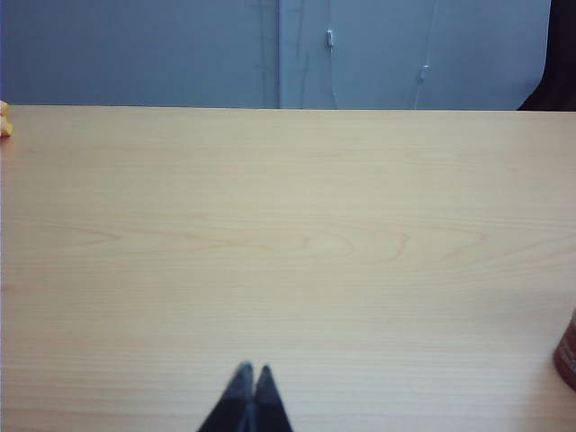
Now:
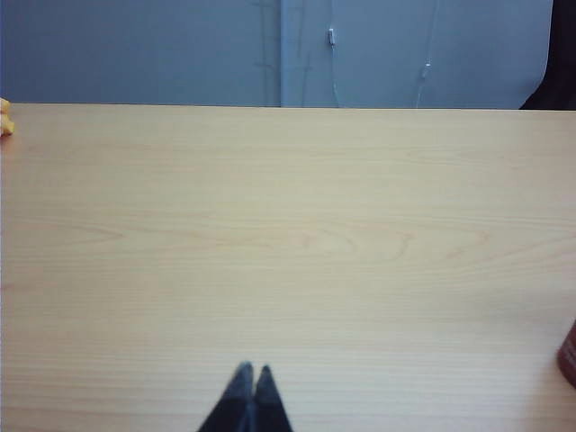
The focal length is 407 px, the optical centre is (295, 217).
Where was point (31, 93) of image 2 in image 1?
[30, 94]
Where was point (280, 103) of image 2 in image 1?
[279, 105]
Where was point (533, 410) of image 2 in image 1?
[530, 410]
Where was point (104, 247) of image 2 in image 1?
[103, 249]
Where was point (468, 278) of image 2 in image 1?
[466, 278]
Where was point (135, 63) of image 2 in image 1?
[134, 64]
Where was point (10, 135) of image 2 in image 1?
[9, 137]
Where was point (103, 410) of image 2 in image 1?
[102, 411]
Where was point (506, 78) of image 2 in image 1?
[504, 79]
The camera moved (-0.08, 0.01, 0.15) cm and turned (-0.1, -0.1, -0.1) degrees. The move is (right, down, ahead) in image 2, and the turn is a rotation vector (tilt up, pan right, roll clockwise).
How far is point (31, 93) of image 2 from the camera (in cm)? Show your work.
Same point in image 1: (30, 94)
Lens distortion: small
Corrected for the turn = (30, 94) rotated by (0.1, 0.1, 0.1) degrees = (31, 93)
Disparity in x = 31 − 31 = 0 px, too small to triangulate
Estimated depth ≈ 188.3 cm
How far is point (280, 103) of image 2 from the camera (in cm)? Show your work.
Same point in image 1: (279, 105)
Lens distortion: small
Corrected for the turn = (279, 105) rotated by (0.1, 0.1, 0.1) degrees = (280, 104)
Disparity in y = 104 − 103 = 1 px, too small to triangulate
Estimated depth ≈ 201.8 cm
